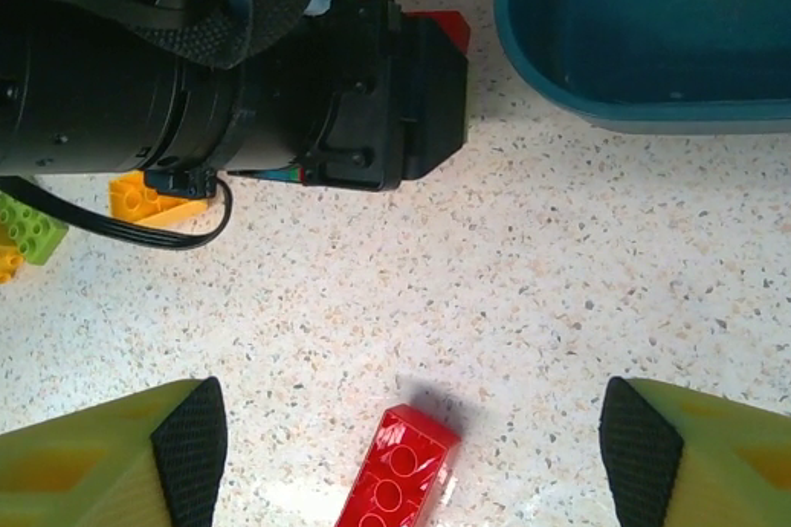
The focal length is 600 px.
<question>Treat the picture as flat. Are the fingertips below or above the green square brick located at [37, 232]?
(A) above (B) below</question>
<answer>(B)</answer>
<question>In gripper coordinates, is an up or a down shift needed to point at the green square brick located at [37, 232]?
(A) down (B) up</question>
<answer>(A)</answer>
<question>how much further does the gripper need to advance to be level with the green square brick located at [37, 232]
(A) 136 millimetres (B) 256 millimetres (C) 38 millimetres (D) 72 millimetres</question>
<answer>(B)</answer>
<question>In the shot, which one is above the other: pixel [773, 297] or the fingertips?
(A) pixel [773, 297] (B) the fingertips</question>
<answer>(A)</answer>
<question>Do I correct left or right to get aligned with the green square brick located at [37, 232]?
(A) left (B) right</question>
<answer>(A)</answer>
